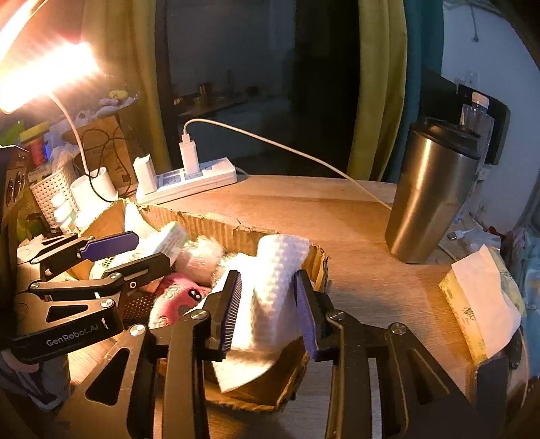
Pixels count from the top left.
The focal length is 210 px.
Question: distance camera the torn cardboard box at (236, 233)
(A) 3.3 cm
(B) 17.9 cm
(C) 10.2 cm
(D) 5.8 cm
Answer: B

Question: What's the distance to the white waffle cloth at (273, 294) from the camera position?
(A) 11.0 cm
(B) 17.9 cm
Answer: A

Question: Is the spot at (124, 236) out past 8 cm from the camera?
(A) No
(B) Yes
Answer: B

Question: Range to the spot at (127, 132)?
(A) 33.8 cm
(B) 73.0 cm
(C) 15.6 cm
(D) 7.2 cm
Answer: A

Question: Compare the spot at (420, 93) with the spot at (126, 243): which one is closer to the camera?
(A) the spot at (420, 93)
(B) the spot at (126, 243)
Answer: B

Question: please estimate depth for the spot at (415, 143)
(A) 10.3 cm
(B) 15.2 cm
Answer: B

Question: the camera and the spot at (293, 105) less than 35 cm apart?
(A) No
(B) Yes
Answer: A

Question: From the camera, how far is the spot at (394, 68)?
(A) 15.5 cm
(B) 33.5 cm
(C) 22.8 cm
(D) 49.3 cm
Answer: D

